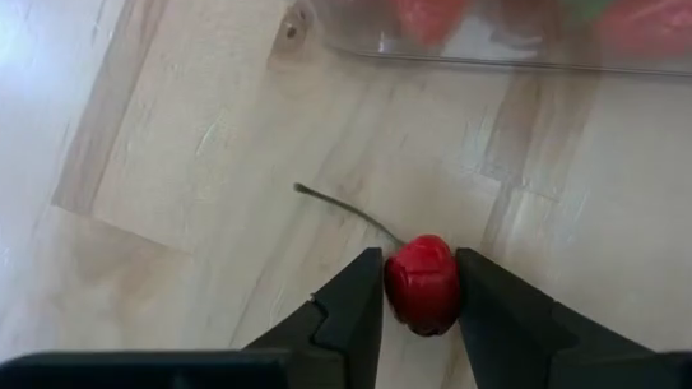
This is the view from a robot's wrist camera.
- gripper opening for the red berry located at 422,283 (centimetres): 2
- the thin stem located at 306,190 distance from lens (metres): 0.11
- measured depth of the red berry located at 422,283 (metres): 0.10
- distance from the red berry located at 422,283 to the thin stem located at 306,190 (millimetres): 40
